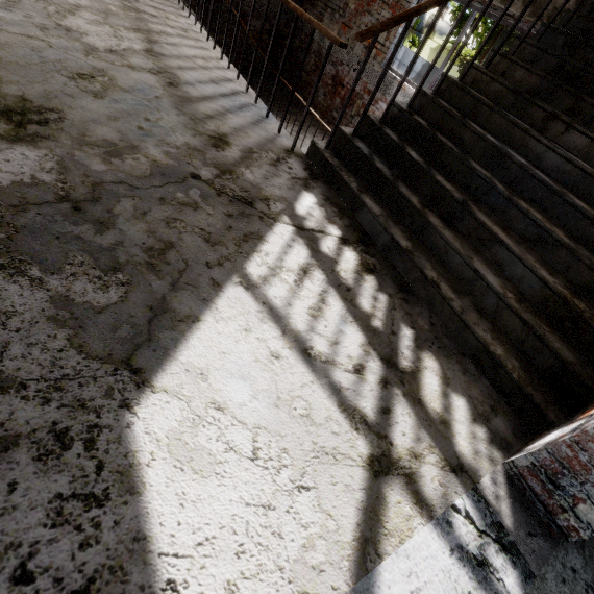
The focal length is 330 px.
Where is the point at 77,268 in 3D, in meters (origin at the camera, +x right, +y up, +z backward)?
(-0.85, 0.11, -1.30)

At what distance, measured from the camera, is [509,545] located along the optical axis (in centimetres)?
121

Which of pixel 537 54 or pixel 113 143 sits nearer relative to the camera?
pixel 113 143

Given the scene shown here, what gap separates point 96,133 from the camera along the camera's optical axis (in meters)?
1.89

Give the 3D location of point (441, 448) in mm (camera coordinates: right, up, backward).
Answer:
(585, -612, -1369)

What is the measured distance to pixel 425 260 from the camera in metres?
2.03

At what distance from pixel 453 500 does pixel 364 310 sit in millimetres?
872

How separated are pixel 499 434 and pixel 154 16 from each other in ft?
16.7

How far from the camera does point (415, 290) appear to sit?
2.02 metres

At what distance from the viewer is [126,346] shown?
1170 mm

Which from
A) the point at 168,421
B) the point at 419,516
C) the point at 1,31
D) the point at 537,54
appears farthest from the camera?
the point at 537,54

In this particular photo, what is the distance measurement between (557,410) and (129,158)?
8.29ft

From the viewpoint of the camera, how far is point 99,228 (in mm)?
1459

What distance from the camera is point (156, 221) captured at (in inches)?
63.6

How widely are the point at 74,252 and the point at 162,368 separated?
2.04 feet

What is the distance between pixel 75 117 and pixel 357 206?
5.97ft

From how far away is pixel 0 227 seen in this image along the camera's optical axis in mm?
1288

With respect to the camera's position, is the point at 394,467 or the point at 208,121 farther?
the point at 208,121

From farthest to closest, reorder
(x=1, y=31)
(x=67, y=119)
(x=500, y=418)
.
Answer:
(x=1, y=31), (x=67, y=119), (x=500, y=418)

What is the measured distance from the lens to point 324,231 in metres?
2.09

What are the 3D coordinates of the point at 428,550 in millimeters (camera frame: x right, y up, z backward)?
(426, -817, -1103)

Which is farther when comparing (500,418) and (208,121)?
(208,121)

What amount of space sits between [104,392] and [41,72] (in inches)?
89.7
